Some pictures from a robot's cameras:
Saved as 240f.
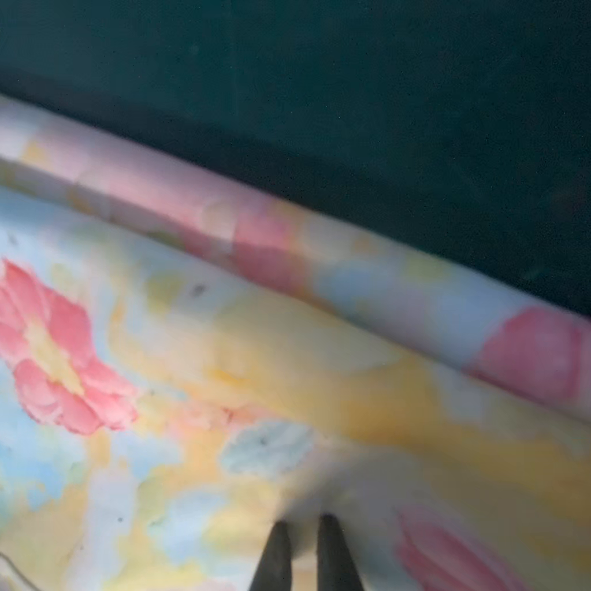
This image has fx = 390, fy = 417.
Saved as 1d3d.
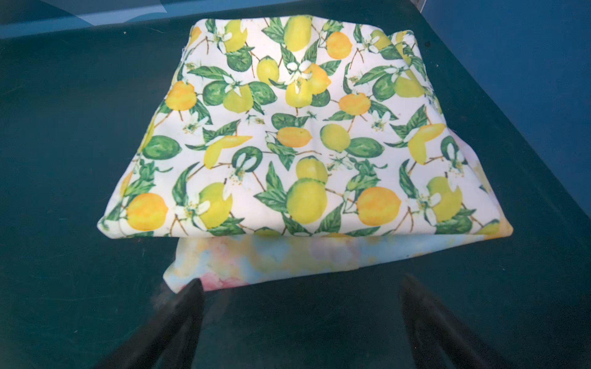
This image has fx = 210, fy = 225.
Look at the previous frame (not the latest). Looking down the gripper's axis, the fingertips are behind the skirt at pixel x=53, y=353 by 2.4 cm.
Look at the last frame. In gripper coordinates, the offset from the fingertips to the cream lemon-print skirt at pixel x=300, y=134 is 0.1 cm to the left, 5.0 cm up and 7.7 cm forward.
